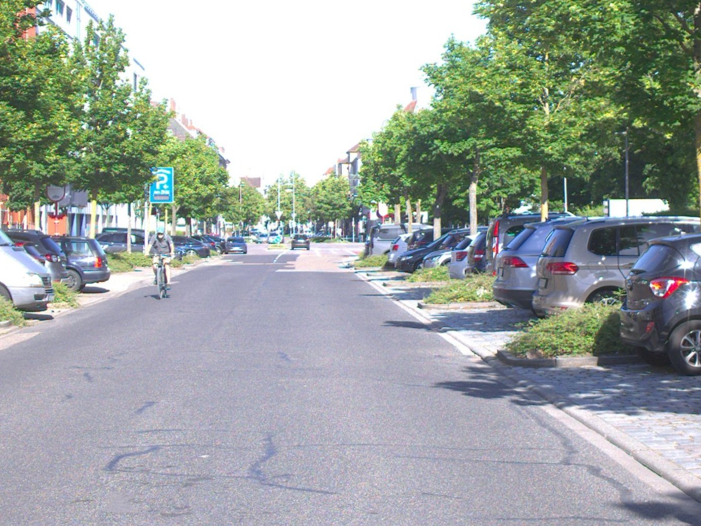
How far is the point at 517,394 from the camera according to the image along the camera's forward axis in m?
16.8

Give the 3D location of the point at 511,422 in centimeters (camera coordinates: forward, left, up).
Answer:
(1418, -130, -128)

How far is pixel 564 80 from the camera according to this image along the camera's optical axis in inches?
1367

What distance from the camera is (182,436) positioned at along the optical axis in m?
13.1

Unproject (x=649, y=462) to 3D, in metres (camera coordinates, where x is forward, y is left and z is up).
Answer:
(11.98, -2.04, -1.35)

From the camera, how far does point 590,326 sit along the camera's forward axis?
20.5m

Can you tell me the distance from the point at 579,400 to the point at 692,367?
242 centimetres

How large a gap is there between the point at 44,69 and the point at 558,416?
930 inches

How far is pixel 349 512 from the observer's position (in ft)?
31.2

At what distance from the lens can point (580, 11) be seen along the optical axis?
20.7 metres

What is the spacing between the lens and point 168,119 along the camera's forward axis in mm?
61152

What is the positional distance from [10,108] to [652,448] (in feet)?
95.9

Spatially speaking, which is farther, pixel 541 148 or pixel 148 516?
pixel 541 148

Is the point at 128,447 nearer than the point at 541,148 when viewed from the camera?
Yes

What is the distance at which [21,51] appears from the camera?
3578 centimetres

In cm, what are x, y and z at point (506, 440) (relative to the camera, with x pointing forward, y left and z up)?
(1309, -116, -131)

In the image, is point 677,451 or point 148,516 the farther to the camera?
point 677,451

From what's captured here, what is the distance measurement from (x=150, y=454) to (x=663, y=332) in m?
7.65

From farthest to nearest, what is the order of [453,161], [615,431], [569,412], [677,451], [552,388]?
[453,161] → [552,388] → [569,412] → [615,431] → [677,451]

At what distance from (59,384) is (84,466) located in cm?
625

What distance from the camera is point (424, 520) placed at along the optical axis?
9.31m

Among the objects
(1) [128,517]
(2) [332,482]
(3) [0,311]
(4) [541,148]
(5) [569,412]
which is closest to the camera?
(1) [128,517]

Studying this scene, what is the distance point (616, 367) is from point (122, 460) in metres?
9.37
